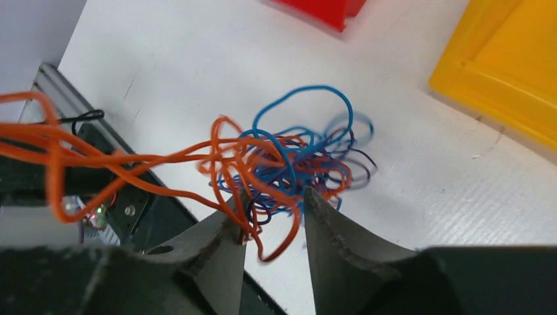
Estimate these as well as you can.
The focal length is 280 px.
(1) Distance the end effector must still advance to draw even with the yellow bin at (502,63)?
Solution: About 0.109 meters.
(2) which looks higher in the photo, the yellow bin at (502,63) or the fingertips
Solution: The yellow bin at (502,63).
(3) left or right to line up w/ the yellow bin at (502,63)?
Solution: Right.
